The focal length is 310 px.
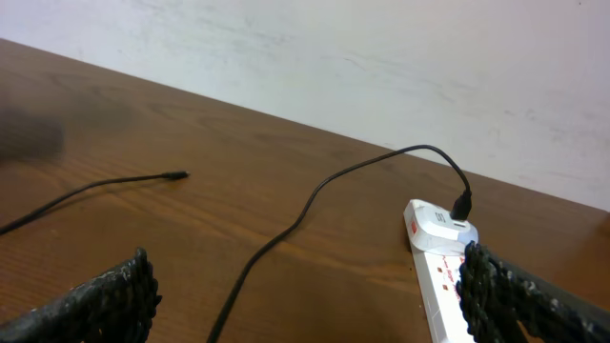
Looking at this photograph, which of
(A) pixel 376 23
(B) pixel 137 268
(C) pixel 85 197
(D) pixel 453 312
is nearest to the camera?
(B) pixel 137 268

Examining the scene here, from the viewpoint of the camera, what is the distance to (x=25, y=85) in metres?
0.501

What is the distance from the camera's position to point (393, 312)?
0.289 m

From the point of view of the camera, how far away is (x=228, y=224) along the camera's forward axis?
1.109 ft

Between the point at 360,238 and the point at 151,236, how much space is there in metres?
0.228

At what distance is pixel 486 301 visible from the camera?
78mm

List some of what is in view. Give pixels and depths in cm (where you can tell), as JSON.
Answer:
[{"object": "socket", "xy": [443, 276], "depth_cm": 31.6}, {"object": "cable", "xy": [254, 259]}]

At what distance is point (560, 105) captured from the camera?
21.12 inches

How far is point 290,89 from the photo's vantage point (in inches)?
23.17

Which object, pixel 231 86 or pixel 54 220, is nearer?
pixel 54 220

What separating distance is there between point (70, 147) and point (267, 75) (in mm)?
334

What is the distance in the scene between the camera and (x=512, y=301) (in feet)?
0.236

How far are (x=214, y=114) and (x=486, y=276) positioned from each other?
540mm

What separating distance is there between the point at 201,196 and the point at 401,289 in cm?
24.4

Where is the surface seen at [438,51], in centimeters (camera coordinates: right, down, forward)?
(23.4, -20.3, 52.6)

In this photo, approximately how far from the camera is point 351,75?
564 millimetres

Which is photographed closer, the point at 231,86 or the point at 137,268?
the point at 137,268

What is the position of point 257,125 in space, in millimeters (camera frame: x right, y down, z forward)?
(-81, -82, 563)
